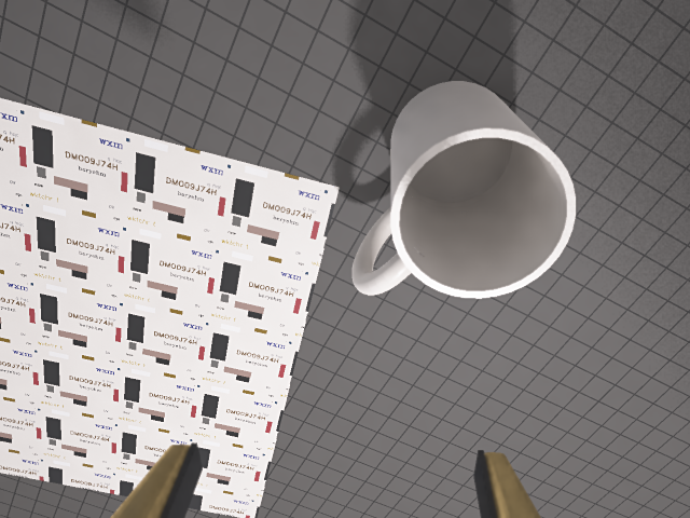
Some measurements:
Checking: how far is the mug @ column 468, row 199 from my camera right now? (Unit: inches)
10.8 inches

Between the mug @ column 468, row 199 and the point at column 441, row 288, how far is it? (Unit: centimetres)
9.6 centimetres

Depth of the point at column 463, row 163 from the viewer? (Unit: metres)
0.266 metres

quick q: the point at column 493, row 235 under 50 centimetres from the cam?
yes

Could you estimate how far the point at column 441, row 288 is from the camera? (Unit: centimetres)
19.6 centimetres

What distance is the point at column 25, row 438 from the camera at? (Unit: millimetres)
395 millimetres

